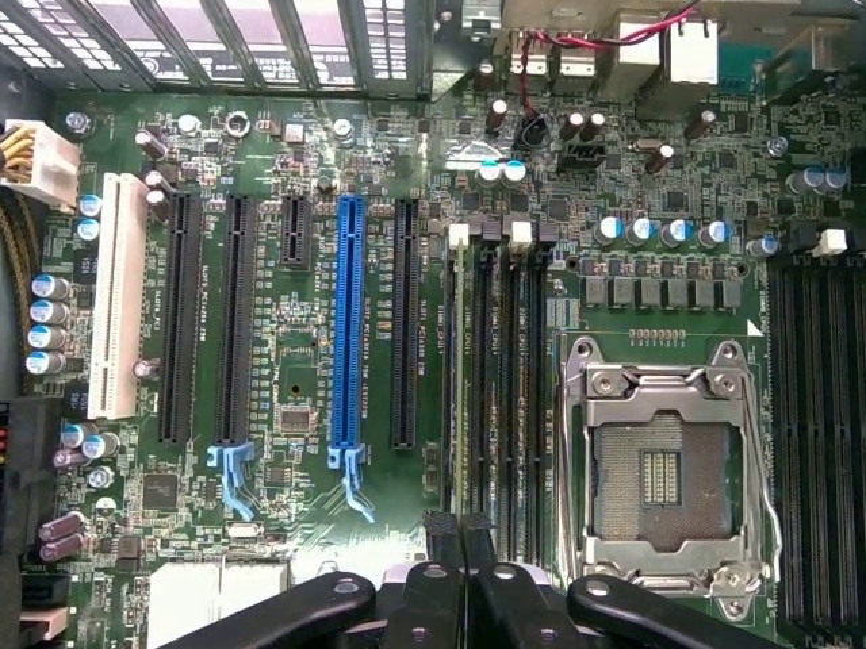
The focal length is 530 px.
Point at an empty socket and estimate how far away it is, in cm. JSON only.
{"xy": [662, 467], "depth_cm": 19.7}
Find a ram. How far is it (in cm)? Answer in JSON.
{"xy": [460, 368], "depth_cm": 19.8}
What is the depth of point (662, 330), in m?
0.204
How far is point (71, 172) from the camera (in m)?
0.194
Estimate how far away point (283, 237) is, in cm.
19.3
